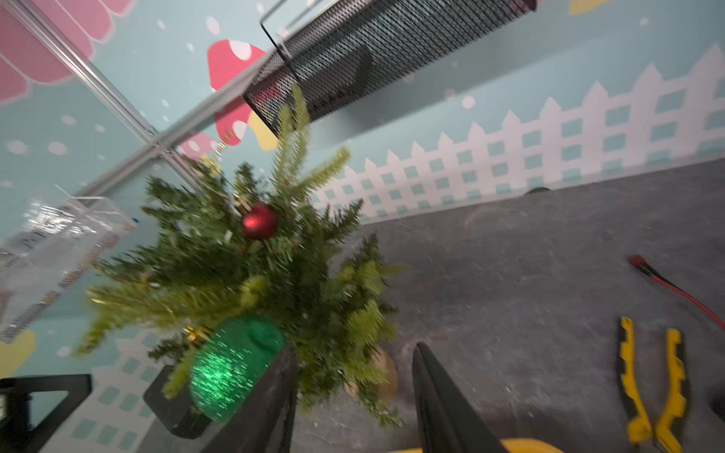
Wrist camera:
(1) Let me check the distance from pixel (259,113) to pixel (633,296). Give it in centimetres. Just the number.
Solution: 57.5
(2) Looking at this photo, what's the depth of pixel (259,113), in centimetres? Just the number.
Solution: 39.6
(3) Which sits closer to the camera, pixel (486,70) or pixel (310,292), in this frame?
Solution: pixel (310,292)
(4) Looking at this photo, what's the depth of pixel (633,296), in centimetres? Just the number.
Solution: 33.1
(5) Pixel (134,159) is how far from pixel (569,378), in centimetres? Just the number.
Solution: 101.2
